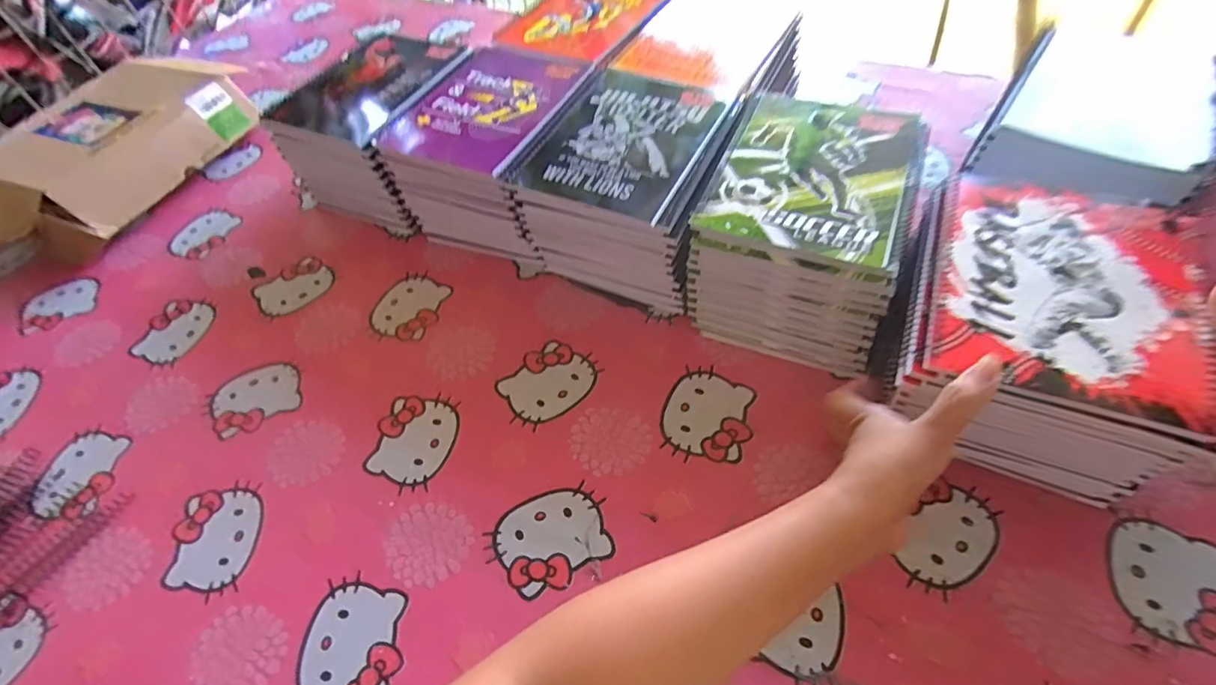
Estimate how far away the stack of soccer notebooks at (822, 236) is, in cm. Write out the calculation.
Edges: (842, 104), (768, 354)
True size ≈ 23.7 cm
Size in pixels = √((842 - 768)² + (354 - 104)²) = 261 px
Focal length ≈ 570 px
Depth = focal length · true size / size in pixels = 570 · 23.7 / 261 = 51.8 cm
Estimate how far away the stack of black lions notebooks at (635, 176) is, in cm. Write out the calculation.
Edges: (637, 73), (586, 284)
True size ≈ 21.8 cm
Size in pixels = √((637 - 586)² + (284 - 73)²) = 217 px
Depth = focal length · true size / size in pixels = 570 · 21.8 / 217 = 57.3 cm
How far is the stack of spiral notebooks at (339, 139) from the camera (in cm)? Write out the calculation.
Edges: (388, 34), (334, 208)
True size ≈ 21.6 cm
Size in pixels = √((388 - 334)² + (208 - 34)²) = 182 px
Depth = focal length · true size / size in pixels = 570 · 21.6 / 182 = 67.6 cm
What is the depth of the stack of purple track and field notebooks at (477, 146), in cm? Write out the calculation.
Edges: (501, 46), (449, 243)
True size ≈ 22.6 cm
Size in pixels = √((501 - 449)² + (243 - 46)²) = 204 px
Depth = focal length · true size / size in pixels = 570 · 22.6 / 204 = 63.1 cm
